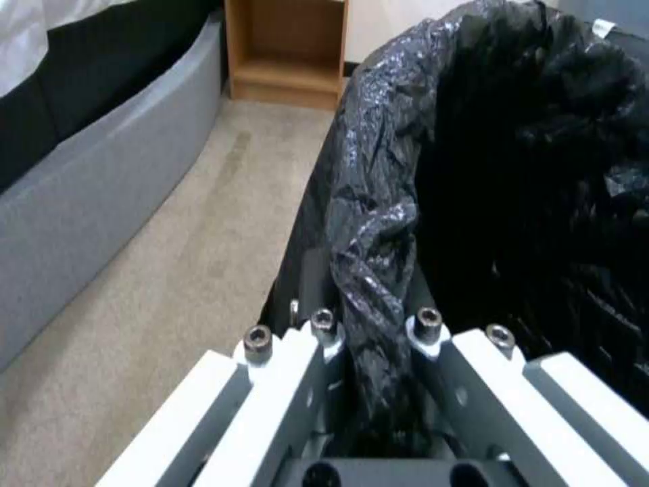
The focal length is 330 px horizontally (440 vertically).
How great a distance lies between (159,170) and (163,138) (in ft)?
0.18

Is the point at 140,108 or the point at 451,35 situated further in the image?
the point at 140,108

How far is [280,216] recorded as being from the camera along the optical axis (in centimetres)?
78.4

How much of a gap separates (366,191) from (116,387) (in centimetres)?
53.1

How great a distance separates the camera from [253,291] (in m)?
0.63

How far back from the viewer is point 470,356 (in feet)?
0.26

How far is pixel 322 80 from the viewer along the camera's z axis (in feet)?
3.89

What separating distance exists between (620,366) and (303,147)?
88.2 cm

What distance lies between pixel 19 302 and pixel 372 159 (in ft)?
2.00

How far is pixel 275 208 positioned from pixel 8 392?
1.711 feet

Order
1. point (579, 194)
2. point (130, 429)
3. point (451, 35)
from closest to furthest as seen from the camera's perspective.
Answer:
point (451, 35) → point (579, 194) → point (130, 429)

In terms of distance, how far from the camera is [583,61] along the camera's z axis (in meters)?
0.16

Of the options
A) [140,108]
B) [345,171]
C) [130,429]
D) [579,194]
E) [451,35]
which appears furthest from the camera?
[140,108]

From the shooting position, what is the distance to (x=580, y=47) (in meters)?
0.16

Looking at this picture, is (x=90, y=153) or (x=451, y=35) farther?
(x=90, y=153)

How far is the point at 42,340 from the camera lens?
52.4cm

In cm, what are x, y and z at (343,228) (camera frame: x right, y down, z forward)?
(0.6, -0.3, 10.5)

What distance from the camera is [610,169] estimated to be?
7.38 inches

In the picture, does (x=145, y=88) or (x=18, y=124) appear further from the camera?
(x=145, y=88)

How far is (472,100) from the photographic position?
172mm

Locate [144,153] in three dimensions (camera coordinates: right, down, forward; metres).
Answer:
(-0.380, -0.140, 0.689)

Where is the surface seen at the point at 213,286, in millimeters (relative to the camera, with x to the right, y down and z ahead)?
(-213, 63, 630)

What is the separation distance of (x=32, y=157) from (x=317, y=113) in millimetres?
829
